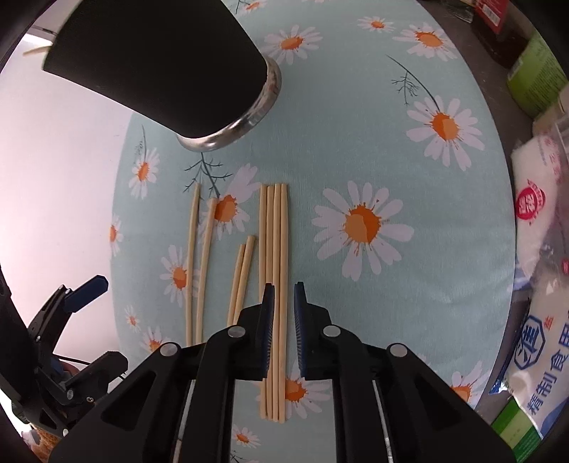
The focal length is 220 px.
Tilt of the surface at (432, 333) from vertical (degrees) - 90°
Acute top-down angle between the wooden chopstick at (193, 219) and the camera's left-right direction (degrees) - 85°
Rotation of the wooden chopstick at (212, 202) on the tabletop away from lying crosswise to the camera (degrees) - 79°
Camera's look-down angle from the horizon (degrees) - 70°
